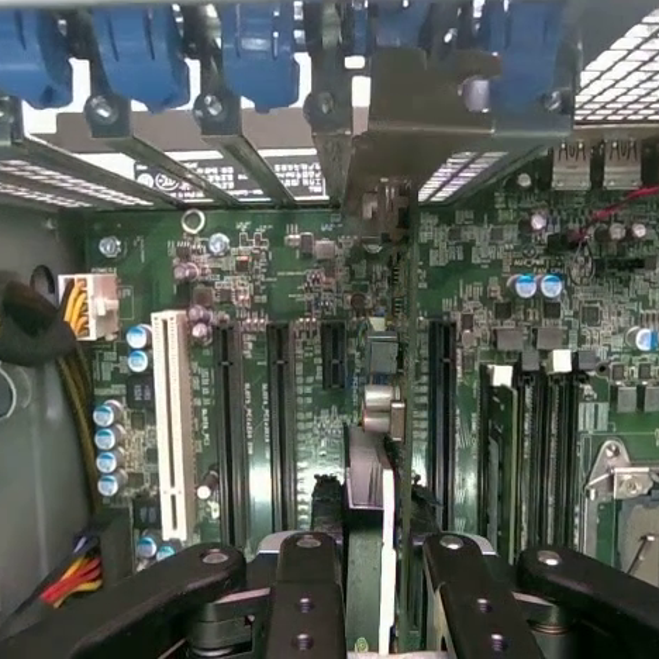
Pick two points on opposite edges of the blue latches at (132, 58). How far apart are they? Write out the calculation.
Actual span ≈ 1.3 cm
Endpoints: (102, 65), (180, 47)
Apparent span = sqrt((180 - 102)^2 + (65 - 47)^2) = 80 px
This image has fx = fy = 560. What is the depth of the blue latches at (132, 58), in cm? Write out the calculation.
Depth = focal length * actual span / apparent span = 560 * 1.3 / 80 = 9.1 cm
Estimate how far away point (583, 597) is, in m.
0.090
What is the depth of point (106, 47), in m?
0.086
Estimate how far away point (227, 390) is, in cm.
21.3
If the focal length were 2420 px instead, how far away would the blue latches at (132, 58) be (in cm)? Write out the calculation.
Depth = focal length * actual span / apparent span = 2420 * 1.3 / 80 = 39.3 cm
